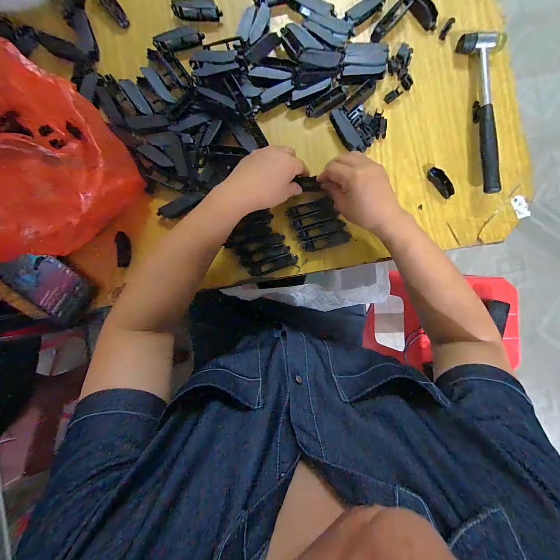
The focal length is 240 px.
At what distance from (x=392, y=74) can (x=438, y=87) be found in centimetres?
7.7

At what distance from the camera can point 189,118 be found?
35.3cm

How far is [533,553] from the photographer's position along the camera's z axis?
5.76 inches

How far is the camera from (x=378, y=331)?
1.204m

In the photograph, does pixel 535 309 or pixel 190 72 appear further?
pixel 535 309

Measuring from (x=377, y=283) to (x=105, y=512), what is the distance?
49.4 cm

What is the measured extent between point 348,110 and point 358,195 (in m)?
0.169

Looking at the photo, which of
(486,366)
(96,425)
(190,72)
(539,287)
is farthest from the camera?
(539,287)

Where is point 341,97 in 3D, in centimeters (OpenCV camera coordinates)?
(9.5, -28.0, 36.7)

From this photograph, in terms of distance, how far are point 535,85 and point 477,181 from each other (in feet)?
4.565

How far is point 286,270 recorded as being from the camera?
0.366 m

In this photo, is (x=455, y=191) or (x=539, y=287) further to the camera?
(x=539, y=287)

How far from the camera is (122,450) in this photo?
0.172 meters

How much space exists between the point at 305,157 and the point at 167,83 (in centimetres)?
23.4

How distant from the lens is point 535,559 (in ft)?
0.475

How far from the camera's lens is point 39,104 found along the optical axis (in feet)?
0.999

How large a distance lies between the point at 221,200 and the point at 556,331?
164.1 centimetres

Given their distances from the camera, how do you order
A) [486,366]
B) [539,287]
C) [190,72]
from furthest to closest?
[539,287], [190,72], [486,366]

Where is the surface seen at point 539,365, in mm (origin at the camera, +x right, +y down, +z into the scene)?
(1263, 415, 1163)

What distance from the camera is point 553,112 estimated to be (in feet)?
3.649

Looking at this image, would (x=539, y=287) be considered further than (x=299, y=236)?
Yes

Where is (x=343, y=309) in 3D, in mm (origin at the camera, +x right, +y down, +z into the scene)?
(157, 72, 585)

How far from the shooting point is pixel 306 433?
8.40 inches
